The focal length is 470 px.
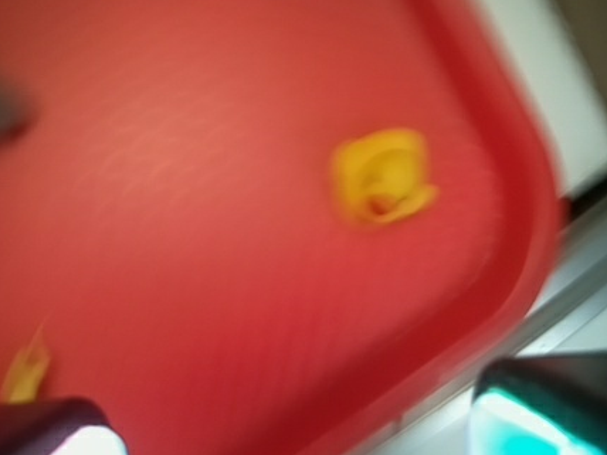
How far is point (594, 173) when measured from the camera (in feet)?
0.66

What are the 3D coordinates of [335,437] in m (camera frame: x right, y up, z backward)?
(0.011, -0.076, -0.163)

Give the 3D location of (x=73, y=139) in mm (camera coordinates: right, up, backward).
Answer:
(-80, 31, -163)

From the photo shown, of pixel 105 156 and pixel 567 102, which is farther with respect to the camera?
pixel 567 102

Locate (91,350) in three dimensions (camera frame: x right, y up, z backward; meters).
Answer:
(-0.076, -0.044, -0.163)

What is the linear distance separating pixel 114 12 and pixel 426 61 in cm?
11.6

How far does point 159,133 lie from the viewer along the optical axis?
168mm

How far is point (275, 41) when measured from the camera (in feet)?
0.57

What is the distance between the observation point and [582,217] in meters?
0.20

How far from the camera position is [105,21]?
165 millimetres

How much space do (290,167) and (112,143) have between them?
0.06 metres

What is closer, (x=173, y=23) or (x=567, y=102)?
(x=173, y=23)

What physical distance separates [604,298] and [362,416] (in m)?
0.12

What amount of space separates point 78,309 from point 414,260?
0.416ft

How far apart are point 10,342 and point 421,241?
0.16 meters

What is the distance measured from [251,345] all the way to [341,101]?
98 millimetres

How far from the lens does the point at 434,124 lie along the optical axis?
18.5cm

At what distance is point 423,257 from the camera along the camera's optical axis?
18.5 cm

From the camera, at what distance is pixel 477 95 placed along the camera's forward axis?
180 millimetres

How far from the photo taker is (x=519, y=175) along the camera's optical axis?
181 mm
